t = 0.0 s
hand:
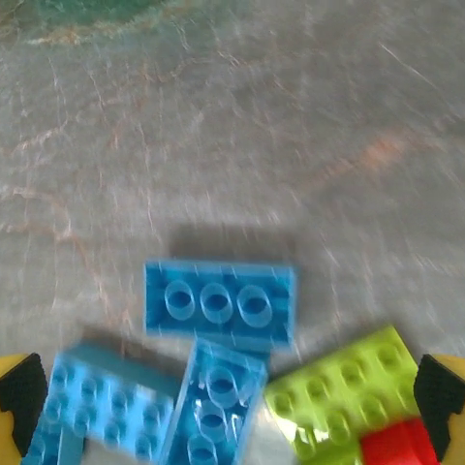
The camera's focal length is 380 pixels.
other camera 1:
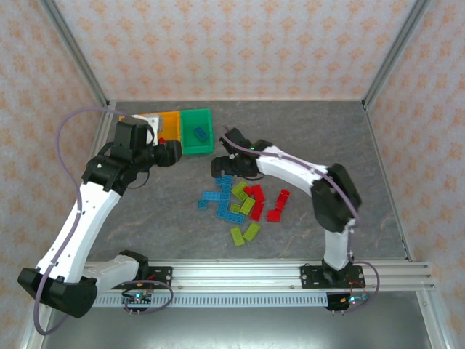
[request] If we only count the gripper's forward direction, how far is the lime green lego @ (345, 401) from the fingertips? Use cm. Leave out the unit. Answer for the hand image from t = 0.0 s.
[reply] 4.0
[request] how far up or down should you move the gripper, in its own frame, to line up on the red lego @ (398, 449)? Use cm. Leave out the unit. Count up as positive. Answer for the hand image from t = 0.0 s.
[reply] -6.0
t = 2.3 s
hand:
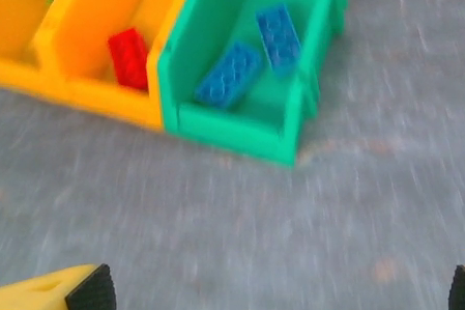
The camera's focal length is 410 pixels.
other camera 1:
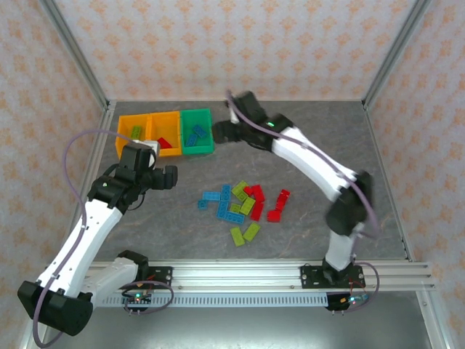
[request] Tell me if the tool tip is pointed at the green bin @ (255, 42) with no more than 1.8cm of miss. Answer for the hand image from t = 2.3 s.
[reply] no
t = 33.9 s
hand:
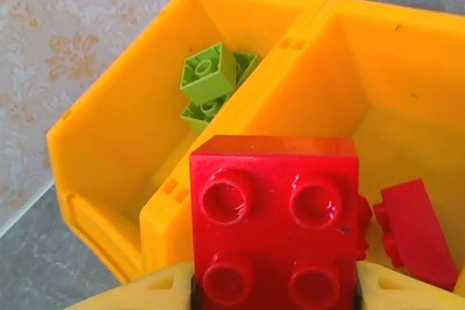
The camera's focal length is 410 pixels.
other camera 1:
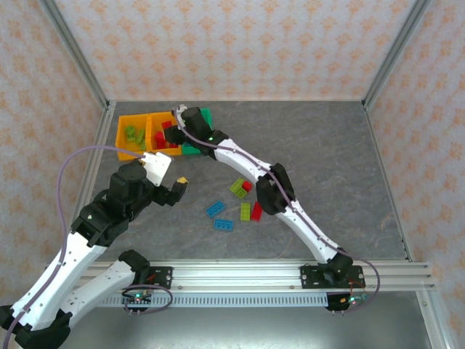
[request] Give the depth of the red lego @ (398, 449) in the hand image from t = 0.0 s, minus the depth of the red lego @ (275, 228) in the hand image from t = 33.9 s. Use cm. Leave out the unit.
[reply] 6.2
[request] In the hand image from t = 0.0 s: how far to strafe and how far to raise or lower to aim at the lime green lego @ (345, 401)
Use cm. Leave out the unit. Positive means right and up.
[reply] (4.8, -5.9)
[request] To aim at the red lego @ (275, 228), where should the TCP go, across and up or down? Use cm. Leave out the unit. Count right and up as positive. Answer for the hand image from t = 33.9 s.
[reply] (-0.1, 2.4)
